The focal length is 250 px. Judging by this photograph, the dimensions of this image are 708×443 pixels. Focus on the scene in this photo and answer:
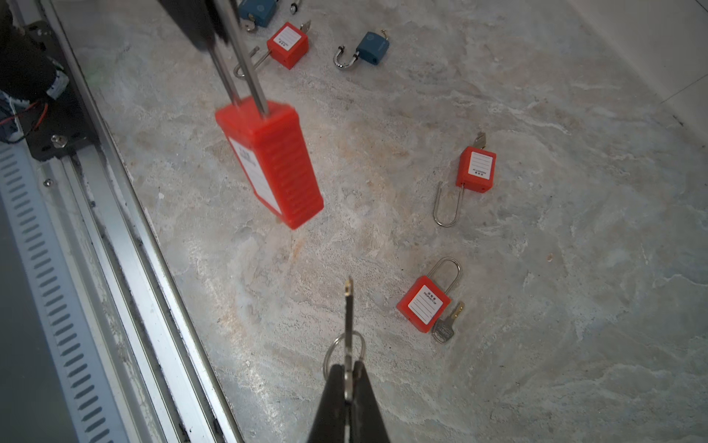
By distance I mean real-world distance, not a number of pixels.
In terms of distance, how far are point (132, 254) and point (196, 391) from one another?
0.536ft

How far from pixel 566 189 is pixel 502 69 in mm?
194

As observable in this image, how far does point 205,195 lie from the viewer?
1.023 feet

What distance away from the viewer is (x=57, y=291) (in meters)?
0.274

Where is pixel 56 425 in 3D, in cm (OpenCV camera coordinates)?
(-28.5, 17.2, 24.5)

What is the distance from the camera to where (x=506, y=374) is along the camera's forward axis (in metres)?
0.280

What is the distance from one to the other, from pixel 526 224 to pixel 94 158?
560 mm

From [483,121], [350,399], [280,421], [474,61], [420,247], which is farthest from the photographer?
[474,61]

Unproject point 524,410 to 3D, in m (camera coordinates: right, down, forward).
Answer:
(0.202, 0.175, 0.272)

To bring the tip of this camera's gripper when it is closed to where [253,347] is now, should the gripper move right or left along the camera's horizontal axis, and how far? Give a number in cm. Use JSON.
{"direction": "left", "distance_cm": 9.6}

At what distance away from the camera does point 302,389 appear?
267 millimetres

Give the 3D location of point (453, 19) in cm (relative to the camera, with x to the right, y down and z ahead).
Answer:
(17.9, -32.8, 39.6)

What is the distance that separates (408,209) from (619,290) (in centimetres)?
27.7

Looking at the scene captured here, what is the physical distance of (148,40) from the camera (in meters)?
0.362

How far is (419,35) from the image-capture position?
386mm

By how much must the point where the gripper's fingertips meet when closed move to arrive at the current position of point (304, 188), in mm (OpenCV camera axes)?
(-14, -70, 9)

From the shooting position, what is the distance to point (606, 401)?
27.8cm

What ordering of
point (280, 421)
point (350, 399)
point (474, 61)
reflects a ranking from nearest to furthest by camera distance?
point (350, 399)
point (280, 421)
point (474, 61)

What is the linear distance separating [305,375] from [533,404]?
10.03 inches

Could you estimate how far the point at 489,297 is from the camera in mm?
298

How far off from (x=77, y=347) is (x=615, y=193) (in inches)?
26.72

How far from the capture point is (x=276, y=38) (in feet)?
1.135

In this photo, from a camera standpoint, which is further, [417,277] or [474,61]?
[474,61]

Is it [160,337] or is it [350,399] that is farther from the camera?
[160,337]

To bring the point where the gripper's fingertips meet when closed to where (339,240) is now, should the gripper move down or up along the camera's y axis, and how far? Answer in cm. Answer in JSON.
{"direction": "up", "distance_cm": 4.8}

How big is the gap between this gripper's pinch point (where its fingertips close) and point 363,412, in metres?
0.028

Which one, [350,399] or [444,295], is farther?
[444,295]
